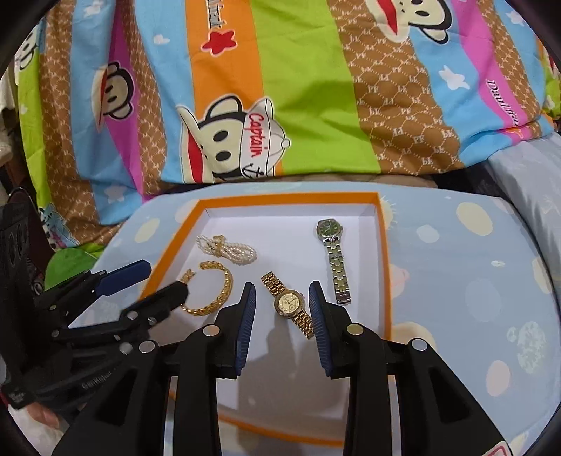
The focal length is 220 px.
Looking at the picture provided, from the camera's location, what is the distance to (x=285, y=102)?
1.013ft

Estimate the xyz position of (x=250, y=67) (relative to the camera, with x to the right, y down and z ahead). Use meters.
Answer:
(-0.054, -0.297, 0.295)

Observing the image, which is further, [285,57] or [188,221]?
[285,57]

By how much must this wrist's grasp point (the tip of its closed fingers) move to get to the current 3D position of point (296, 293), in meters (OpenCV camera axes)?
(0.010, 0.009, 0.039)

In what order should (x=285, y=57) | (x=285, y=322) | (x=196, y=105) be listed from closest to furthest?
1. (x=285, y=322)
2. (x=285, y=57)
3. (x=196, y=105)

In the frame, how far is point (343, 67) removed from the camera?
26.0cm

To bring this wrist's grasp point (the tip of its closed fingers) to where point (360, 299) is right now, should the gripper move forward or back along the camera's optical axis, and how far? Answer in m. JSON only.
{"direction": "forward", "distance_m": 0.028}

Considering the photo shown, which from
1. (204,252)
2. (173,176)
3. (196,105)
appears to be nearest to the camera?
(204,252)

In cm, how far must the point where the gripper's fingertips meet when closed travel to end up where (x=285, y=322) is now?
4.4

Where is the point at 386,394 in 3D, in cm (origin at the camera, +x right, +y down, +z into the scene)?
(2.8, 4.3, 4.2)

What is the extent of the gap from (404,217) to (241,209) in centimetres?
18.3

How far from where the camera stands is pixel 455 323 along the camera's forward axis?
117 millimetres

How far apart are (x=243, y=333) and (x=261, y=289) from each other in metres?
0.11

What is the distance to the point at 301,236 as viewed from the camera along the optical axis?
0.711 feet

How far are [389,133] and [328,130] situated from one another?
0.330 feet

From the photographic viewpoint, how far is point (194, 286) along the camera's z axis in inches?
7.99

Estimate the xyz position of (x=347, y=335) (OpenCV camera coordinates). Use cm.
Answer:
(2.3, 3.5, 6.9)

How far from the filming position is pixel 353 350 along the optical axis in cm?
6.5

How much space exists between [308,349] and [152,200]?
39.7cm

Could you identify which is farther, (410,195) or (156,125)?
(156,125)

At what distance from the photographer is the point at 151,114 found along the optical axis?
397 millimetres

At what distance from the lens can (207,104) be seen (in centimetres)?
32.2

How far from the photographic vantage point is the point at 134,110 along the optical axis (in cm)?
40.9

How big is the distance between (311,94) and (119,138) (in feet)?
1.64

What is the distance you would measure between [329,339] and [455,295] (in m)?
0.14

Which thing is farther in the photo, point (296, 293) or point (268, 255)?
point (268, 255)

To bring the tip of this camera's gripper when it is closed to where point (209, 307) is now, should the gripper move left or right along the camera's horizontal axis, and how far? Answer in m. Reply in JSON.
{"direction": "left", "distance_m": 0.065}
